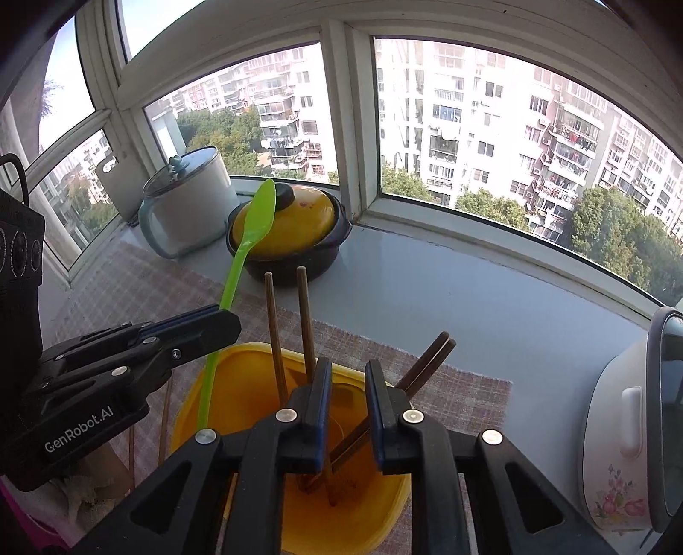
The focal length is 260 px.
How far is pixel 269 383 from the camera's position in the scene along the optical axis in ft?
0.600

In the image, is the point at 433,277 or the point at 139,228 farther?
the point at 139,228

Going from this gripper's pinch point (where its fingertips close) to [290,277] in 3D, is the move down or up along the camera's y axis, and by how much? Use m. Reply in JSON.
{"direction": "up", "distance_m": 0.063}

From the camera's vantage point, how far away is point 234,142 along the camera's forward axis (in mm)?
479

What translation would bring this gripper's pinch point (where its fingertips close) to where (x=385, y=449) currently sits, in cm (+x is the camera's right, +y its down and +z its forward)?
(1.1, 0.9, -6.0)

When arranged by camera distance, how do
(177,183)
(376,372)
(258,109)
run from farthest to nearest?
(258,109) > (177,183) > (376,372)

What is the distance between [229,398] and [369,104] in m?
0.391

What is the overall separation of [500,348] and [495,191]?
9.45 inches

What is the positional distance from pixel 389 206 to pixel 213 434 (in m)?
0.435

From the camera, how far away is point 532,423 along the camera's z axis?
8.74 inches

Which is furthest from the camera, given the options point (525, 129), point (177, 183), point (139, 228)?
point (139, 228)

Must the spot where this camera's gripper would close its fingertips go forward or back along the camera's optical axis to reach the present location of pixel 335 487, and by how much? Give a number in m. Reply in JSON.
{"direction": "forward", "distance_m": 0.078}

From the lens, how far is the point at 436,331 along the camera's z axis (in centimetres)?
31.1

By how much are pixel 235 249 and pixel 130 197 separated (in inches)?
25.47

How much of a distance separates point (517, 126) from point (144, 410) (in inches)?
17.42

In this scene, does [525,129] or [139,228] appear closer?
[525,129]

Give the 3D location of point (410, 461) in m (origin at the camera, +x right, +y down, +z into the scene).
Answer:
(0.020, 0.049, 0.065)

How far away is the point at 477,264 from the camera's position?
1.214ft

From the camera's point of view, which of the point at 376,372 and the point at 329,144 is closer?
the point at 376,372

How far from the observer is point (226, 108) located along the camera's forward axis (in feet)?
1.329

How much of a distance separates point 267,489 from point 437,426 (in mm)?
53

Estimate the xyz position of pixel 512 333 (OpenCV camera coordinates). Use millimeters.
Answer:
(224, 47, 295)

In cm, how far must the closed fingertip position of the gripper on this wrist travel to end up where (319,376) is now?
2.8

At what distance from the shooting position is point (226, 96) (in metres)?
0.376

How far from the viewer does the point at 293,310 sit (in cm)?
34.7

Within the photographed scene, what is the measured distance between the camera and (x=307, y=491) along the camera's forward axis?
0.678ft

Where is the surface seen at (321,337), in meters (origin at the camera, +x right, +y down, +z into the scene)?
(-0.027, 0.049, 0.318)
